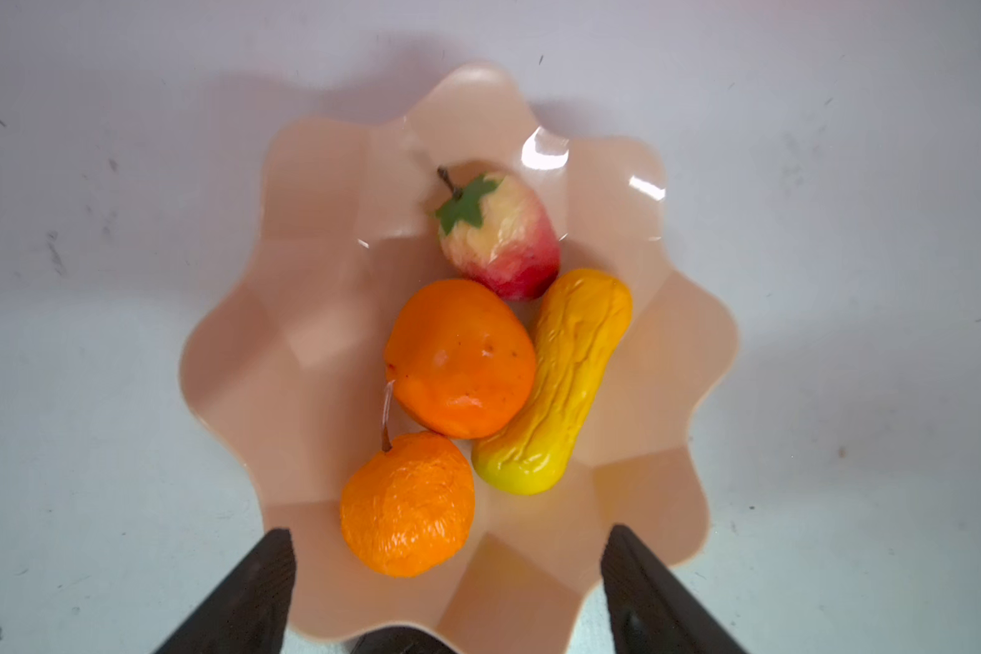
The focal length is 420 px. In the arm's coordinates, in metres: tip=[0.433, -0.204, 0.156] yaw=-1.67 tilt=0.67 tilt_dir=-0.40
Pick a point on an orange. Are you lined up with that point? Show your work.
Orange: pixel (458, 349)
Spot straight below the gripper: (392, 487)
Gap right in the image ≈ 0.028 m
Gap up in the image ≈ 0.052 m
Image right, in the arm's axes = (cos(yaw), sin(yaw)) = (cos(-1.67), sin(-1.67)) = (-0.099, -0.995)
Image up, in the arm's axes = (-sin(yaw), cos(yaw)) = (0.995, -0.099)
Move = gap right × image right + gap up × image up = 0.028 × (-0.099, -0.995) + 0.052 × (0.995, -0.099) = (0.049, -0.033) m
New position = tip + move = (0.433, -0.204) + (0.049, -0.033) = (0.482, -0.237) m
Distance to move = √(0.049² + (-0.033)²) = 0.059 m
Lined up (within 0.02 m)? 0.059 ≥ 0.02, so no
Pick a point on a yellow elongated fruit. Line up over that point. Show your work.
Yellow elongated fruit: pixel (520, 458)
Spot straight below the gripper: (392, 487)
Gap right in the image ≈ 0.065 m
Gap up in the image ≈ 0.005 m
Image right, in the arm's axes = (cos(yaw), sin(yaw)) = (cos(-1.67), sin(-1.67)) = (-0.099, -0.995)
Image up, in the arm's axes = (-sin(yaw), cos(yaw)) = (0.995, -0.099)
Move = gap right × image right + gap up × image up = 0.065 × (-0.099, -0.995) + 0.005 × (0.995, -0.099) = (-0.001, -0.065) m
New position = tip + move = (0.433, -0.204) + (-0.001, -0.065) = (0.432, -0.269) m
Distance to move = √((-0.001)² + (-0.065)²) = 0.065 m
Lined up already (within 0.02 m)? 0.065 ≥ 0.02, so no
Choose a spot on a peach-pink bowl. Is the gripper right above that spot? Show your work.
Peach-pink bowl: pixel (283, 367)
Spot straight below the gripper: (392, 487)
Gap right in the image ≈ -0.048 m
Gap up in the image ≈ 0.046 m
Image right, in the arm's axes = (cos(yaw), sin(yaw)) = (cos(-1.67), sin(-1.67)) = (-0.099, -0.995)
Image up, in the arm's axes = (-sin(yaw), cos(yaw)) = (0.995, -0.099)
Move = gap right × image right + gap up × image up = -0.048 × (-0.099, -0.995) + 0.046 × (0.995, -0.099) = (0.051, 0.043) m
New position = tip + move = (0.433, -0.204) + (0.051, 0.043) = (0.484, -0.161) m
Distance to move = √(0.051² + 0.043²) = 0.067 m
Lined up (within 0.02 m)? 0.067 ≥ 0.02, so no
